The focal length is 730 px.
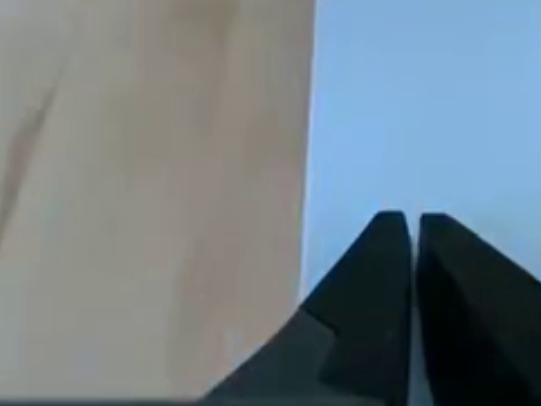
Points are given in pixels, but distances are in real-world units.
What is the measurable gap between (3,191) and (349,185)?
4.04 inches

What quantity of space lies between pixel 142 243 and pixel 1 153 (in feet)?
0.155

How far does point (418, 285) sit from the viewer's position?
0.316ft

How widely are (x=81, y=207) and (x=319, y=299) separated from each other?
0.115m

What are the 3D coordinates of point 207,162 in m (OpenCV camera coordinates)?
(-0.015, -0.010, 0.184)

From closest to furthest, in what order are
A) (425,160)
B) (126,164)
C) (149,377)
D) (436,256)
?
(436,256) < (425,160) < (149,377) < (126,164)

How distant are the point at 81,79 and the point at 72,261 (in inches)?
2.12

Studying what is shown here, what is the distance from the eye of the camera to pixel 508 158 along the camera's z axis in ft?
0.389

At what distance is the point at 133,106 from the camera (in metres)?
0.195

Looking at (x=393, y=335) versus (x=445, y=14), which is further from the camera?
(x=445, y=14)

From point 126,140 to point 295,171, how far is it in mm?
44

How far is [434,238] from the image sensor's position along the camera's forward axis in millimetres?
96

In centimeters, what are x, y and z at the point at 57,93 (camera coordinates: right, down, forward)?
(-5.6, -3.0, 20.1)

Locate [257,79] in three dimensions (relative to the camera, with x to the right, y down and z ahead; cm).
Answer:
(-0.3, -3.3, 19.5)

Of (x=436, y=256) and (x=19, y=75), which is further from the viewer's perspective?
(x=19, y=75)

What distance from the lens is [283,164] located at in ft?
0.595

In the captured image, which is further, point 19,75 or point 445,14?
point 19,75

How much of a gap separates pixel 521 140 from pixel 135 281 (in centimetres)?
9.3

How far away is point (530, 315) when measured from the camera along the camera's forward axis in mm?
73

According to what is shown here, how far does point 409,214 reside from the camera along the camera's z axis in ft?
0.380

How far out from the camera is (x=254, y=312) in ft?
0.538

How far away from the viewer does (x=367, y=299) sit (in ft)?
0.258

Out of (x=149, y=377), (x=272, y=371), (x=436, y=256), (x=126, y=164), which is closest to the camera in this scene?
(x=272, y=371)
